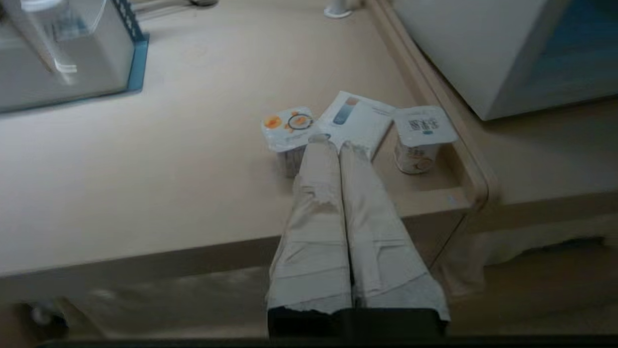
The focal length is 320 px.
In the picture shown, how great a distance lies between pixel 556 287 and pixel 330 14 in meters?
0.841

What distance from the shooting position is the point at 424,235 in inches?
16.91

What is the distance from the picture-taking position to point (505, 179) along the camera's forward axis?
39.3 centimetres

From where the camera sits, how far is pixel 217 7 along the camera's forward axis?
27.67 inches

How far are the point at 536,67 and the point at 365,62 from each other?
244mm

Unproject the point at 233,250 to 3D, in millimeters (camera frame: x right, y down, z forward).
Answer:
(-87, 86, 369)

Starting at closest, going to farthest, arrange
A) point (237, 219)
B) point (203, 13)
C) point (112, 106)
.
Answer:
point (237, 219)
point (112, 106)
point (203, 13)

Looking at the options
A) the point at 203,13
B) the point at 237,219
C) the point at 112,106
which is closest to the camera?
the point at 237,219

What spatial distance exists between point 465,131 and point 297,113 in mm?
210

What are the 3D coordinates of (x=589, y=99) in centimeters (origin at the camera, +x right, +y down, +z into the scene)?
(40.2, -10.7, 46.2)

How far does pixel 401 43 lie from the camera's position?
0.535 metres

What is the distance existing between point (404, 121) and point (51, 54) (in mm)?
499

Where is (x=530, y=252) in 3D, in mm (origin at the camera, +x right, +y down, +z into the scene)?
(562, 200, 821)

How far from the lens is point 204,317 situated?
0.750m

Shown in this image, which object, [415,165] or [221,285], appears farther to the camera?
[221,285]

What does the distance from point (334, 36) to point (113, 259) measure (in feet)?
1.662

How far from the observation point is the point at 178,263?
378mm

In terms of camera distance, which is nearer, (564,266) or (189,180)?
(189,180)

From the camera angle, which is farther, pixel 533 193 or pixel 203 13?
pixel 203 13

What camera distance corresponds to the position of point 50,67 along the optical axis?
1.565 ft

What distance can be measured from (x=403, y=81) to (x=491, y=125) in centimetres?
14.5

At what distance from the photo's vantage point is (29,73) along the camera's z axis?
1.548 feet

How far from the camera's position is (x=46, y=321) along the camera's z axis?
0.672m
